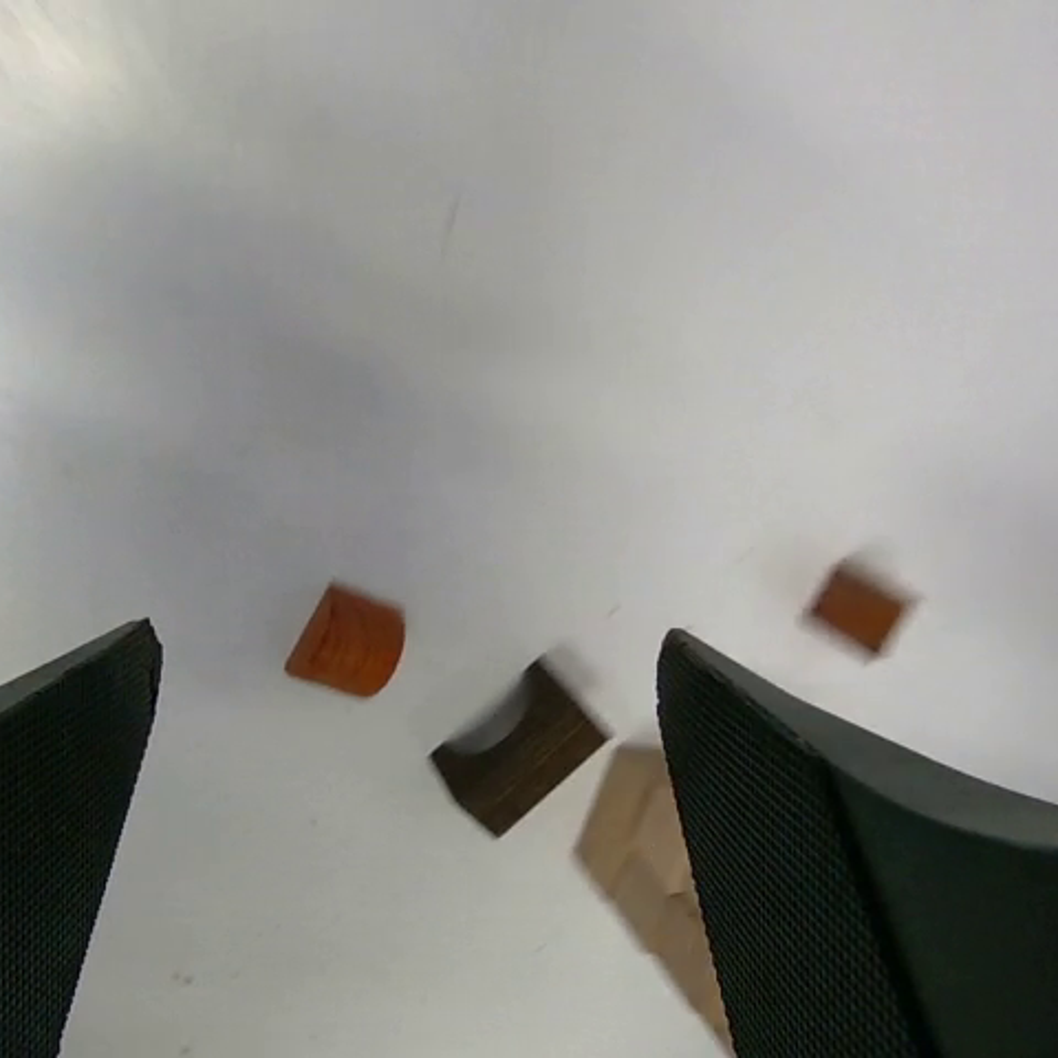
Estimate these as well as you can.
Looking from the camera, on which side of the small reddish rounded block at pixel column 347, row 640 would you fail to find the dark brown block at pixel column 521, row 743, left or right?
left
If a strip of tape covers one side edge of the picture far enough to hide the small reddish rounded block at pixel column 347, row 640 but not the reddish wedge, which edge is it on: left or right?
left
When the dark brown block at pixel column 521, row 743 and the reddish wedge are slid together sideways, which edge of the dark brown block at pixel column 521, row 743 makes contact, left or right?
right
